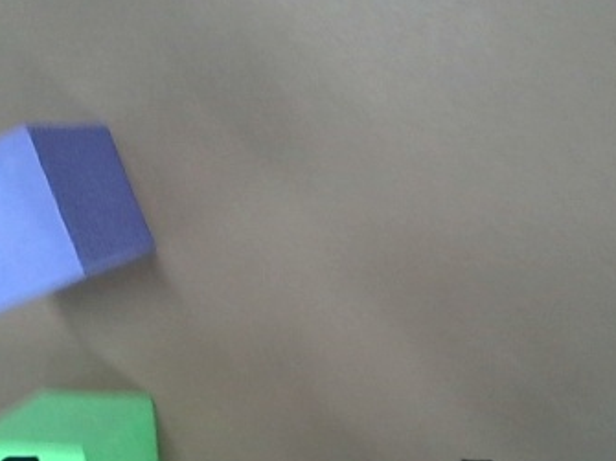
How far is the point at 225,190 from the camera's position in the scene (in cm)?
30.8

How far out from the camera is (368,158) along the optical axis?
0.956 feet

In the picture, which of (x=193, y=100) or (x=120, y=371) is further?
(x=120, y=371)

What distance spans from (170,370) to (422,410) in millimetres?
115

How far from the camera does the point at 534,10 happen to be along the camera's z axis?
0.880ft

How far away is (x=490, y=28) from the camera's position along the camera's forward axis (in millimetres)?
273

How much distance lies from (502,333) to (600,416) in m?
0.05

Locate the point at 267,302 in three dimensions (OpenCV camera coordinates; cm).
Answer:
(-1.8, 3.1, 31.1)

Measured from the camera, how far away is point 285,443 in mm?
318

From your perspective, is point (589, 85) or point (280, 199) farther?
point (280, 199)

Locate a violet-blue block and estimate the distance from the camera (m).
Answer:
[32,223], 0.264 m

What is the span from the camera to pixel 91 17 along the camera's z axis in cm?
31.1

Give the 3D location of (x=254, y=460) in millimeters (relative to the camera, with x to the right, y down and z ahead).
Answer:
(-24, 105, 323)

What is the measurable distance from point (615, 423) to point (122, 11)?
0.874 ft

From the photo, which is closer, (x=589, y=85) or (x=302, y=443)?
(x=589, y=85)

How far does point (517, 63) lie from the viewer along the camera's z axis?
272 mm

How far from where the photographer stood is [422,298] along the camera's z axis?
294 millimetres

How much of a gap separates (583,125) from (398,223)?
8.0cm
